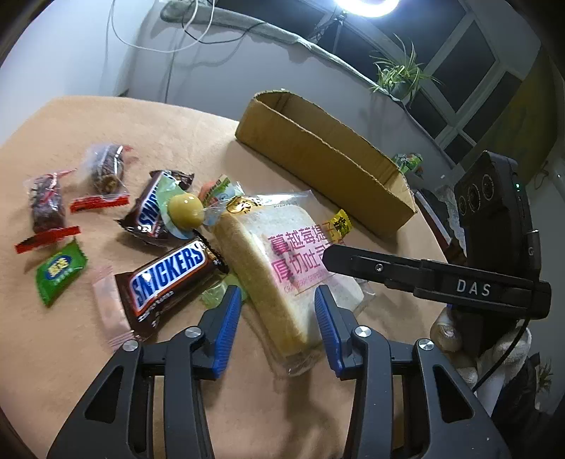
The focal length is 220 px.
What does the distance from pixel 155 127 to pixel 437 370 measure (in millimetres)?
314

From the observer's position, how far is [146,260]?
126 millimetres

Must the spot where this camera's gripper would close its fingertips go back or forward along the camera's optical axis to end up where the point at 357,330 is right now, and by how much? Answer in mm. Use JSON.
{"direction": "back", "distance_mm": 53}

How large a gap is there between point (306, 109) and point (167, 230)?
33.7 cm

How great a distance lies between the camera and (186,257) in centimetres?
12.2

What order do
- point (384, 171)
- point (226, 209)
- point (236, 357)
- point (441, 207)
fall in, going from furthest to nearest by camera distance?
point (441, 207) → point (384, 171) → point (226, 209) → point (236, 357)

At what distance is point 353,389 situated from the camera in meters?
0.135

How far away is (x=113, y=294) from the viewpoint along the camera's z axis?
3.68 inches

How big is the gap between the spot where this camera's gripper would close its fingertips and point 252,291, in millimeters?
17

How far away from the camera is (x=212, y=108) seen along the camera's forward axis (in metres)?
0.617

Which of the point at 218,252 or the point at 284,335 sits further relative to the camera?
the point at 218,252

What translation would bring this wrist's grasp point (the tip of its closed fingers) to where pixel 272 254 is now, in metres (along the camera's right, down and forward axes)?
(-0.003, -0.023, 0.003)

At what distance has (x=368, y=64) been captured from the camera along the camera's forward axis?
1.886 feet

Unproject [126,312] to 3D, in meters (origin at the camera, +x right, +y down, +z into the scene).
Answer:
(-0.083, 0.043, 0.092)

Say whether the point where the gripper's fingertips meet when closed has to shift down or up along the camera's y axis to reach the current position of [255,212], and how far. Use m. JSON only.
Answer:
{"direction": "up", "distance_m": 0.050}

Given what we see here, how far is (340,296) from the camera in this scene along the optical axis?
0.474 feet

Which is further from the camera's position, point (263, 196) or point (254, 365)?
point (263, 196)

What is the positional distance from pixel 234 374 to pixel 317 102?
786 millimetres

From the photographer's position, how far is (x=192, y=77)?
0.511m

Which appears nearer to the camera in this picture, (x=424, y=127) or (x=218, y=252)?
(x=218, y=252)

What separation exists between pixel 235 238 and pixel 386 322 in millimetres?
178

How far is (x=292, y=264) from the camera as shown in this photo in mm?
136

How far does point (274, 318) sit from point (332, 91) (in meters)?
0.761

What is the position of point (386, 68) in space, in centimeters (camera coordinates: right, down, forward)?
(43.1, -66.7, 59.7)

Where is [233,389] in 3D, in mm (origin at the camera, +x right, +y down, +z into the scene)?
(-27, 93, 104)

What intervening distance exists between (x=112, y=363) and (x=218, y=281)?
0.094m

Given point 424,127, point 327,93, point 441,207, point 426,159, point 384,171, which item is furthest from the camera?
point 424,127
